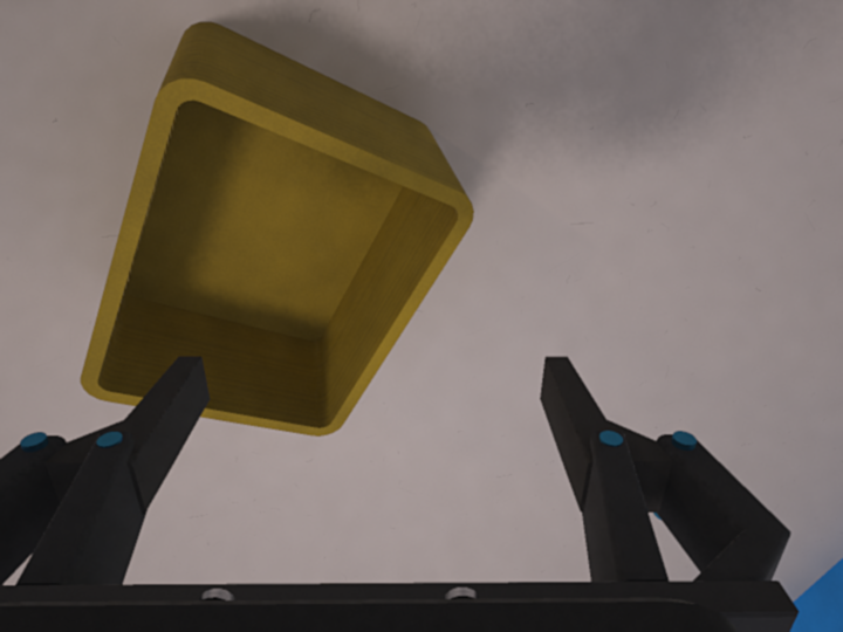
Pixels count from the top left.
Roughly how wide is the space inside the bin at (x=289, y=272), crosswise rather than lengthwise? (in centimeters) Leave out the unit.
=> 9.2
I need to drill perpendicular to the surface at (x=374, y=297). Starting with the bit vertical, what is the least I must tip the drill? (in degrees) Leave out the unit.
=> 90
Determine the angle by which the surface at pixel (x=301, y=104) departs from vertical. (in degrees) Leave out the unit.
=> 0
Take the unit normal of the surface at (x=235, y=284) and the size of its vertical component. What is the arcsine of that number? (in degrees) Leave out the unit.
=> 90
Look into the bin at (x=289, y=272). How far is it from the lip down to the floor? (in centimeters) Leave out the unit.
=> 5.8
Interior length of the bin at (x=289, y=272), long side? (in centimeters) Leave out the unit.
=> 11.8
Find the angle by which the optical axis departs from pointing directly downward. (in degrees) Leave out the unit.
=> 42
